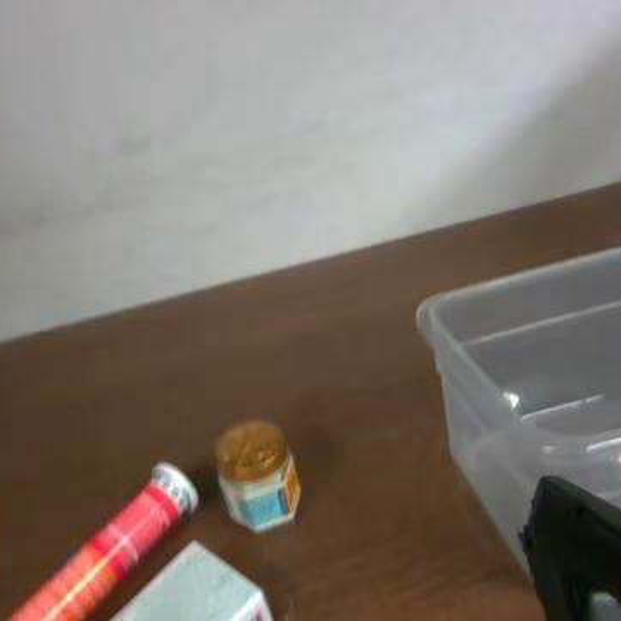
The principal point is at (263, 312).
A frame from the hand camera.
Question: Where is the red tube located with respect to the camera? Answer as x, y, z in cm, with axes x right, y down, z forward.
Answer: (-9.3, 13.8, 27.9)

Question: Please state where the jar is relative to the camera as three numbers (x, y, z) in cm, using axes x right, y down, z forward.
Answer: (-0.3, 8.6, 29.7)

